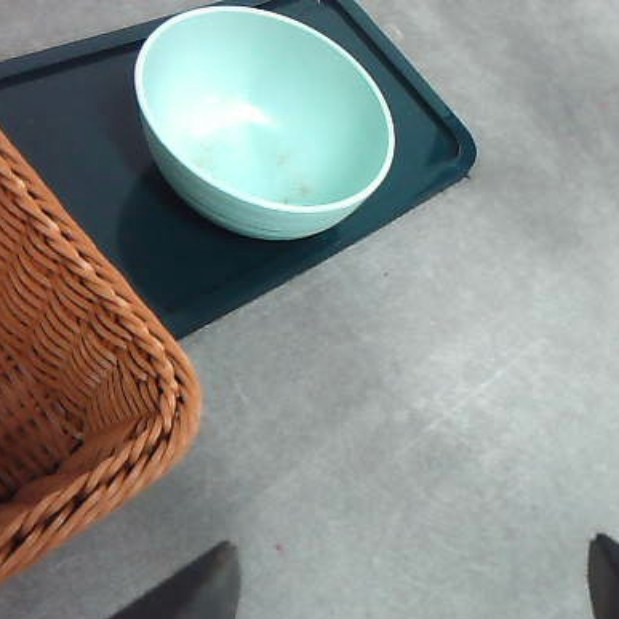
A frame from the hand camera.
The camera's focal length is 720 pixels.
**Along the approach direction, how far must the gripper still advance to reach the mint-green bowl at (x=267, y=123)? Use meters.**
~0.316 meters

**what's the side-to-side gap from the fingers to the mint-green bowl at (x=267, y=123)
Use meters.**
left 0.082 meters

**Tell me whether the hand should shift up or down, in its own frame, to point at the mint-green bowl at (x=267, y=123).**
up

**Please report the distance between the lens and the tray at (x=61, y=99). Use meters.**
~0.361 meters

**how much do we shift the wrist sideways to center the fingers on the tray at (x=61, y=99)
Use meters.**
left 0.176 meters

